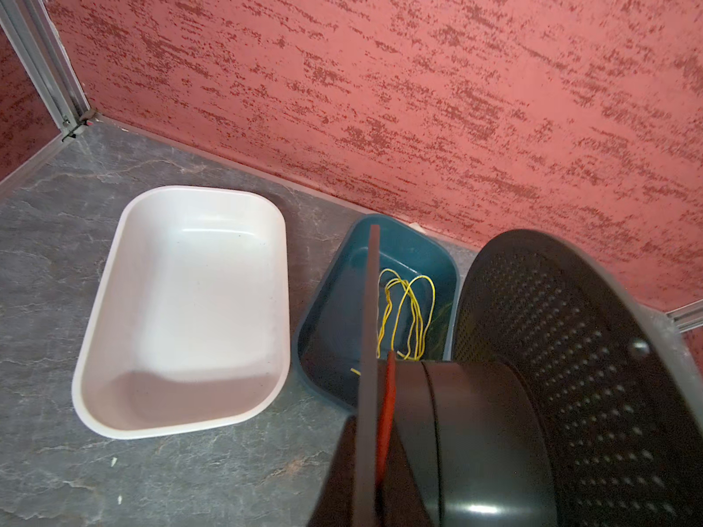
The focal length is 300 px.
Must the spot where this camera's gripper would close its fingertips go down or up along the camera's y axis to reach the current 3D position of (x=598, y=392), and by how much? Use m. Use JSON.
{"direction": "up", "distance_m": 0.018}

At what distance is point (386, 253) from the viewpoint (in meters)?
0.455

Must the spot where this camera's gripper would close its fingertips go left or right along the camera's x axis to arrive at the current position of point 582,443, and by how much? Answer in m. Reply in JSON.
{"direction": "right", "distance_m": 0.062}

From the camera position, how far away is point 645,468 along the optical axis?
63 mm

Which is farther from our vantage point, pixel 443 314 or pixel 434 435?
pixel 443 314

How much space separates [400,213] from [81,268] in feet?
1.446

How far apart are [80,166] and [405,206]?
0.465 metres

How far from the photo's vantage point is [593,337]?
78 mm

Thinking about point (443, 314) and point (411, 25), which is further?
point (443, 314)

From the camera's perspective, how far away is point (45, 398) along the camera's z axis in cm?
28.4

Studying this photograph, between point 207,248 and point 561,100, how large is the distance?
46.9 cm

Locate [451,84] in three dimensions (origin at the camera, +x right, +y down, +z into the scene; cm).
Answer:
(12.2, -20.2, 35.0)

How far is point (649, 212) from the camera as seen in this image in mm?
434

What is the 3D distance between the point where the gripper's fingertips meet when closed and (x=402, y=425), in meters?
0.017

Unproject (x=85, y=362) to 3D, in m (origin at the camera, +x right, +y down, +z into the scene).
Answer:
(-0.211, 0.073, 0.249)

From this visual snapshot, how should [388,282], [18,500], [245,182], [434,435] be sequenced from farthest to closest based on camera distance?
[245,182], [388,282], [18,500], [434,435]

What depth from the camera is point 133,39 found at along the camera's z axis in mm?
390

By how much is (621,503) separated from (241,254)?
39.6 cm

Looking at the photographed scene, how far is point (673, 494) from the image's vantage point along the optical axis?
0.058 m

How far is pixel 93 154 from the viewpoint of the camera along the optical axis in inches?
16.72

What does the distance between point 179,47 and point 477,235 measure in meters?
0.520

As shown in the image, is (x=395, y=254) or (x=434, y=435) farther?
(x=395, y=254)

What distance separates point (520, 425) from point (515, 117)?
0.378m

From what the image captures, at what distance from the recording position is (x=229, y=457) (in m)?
0.294

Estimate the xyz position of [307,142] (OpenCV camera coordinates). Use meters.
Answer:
(-0.066, -0.172, 0.455)

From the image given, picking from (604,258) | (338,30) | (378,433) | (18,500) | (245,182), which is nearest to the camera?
(378,433)

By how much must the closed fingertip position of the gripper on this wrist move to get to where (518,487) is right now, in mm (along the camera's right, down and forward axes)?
(51, 19, 1)
